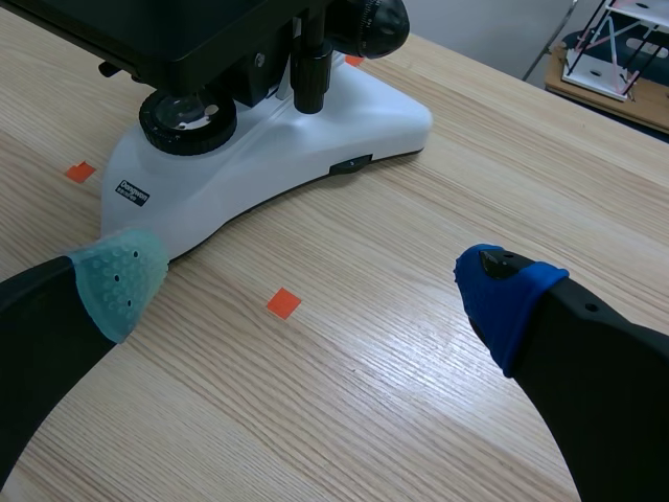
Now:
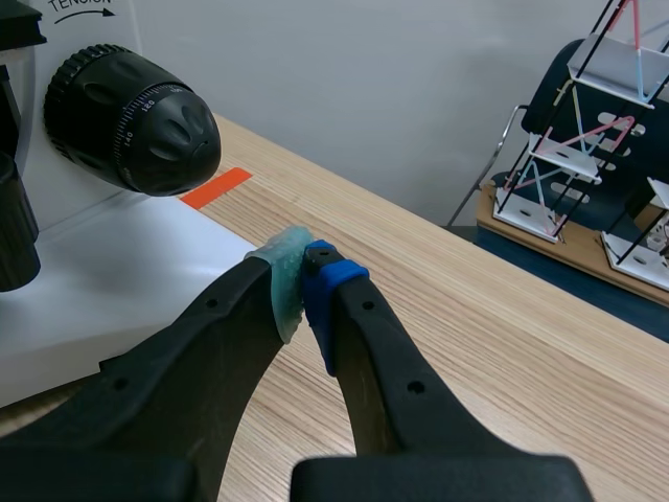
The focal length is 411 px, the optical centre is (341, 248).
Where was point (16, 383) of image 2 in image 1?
[300, 172]
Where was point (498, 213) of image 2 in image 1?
[567, 76]
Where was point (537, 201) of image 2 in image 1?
[610, 59]
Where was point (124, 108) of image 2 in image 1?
[366, 4]
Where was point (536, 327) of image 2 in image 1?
[597, 150]
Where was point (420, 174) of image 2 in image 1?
[487, 41]
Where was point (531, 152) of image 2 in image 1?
[608, 6]
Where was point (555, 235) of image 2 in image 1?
[625, 94]
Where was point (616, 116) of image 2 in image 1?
out of view
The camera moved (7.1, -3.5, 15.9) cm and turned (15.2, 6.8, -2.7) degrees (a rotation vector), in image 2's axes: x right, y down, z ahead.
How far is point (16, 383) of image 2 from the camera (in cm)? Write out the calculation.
Match in image 1: (300, 172)
Lens distortion: small
Corrected for the turn = (300, 172) rotated by (-15.2, -6.8, 2.7) degrees = (252, 279)
Disparity in x = 252 − 16 = 236 px
Pixels from centre = 252 − 341 = -89 px
Depth = (focal length × move right − pixels from centre × move ahead) / disparity = (411 × 7.1 − (-89) × 15.9) / 236 = (2918.1 − (-1415.1)) / 236 = 4333.2 / 236 = 18.4 cm
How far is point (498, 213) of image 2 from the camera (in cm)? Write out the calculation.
Match in image 1: (567, 76)
Lens distortion: small
Corrected for the turn = (567, 76) rotated by (-15.2, -6.8, 2.7) degrees = (499, 208)
Disparity in y = 208 − 213 = -5 px, too small to triangulate
Depth by eye ≈ 98.1 cm
